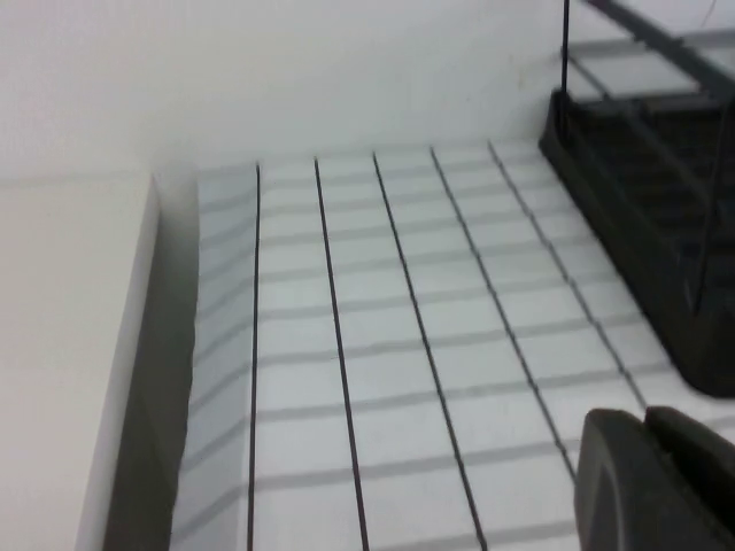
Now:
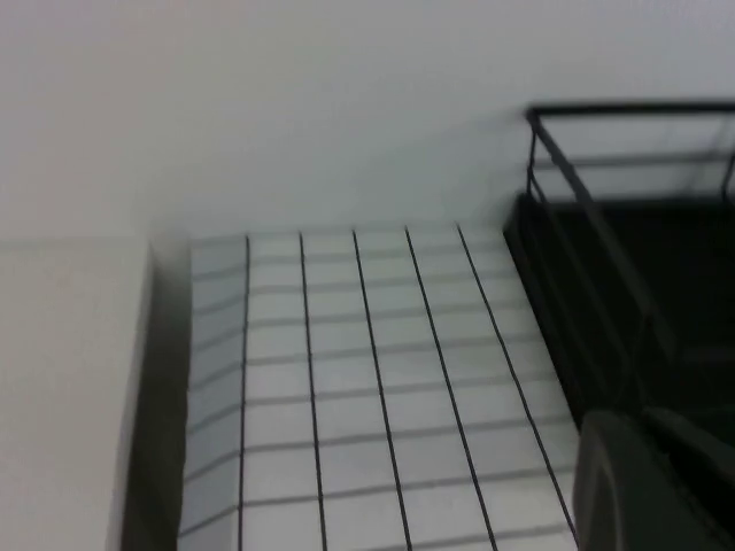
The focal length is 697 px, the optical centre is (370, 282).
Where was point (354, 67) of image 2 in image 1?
out of view
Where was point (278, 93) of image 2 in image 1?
out of view
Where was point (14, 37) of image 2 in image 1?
out of view
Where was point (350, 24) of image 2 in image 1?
out of view
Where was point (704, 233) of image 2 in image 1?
out of view
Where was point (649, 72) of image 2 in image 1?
out of view
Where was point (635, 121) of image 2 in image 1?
out of view
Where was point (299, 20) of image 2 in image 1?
out of view
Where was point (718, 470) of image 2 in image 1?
on the gripper
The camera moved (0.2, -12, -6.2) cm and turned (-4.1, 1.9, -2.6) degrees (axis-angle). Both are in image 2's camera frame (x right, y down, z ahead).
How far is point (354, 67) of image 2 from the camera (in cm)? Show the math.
Match in image 1: out of view, so can't triangulate
Estimated depth ≈ 53.7 cm
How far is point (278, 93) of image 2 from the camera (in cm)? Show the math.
Match in image 1: out of view, so can't triangulate
Estimated depth ≈ 54.3 cm
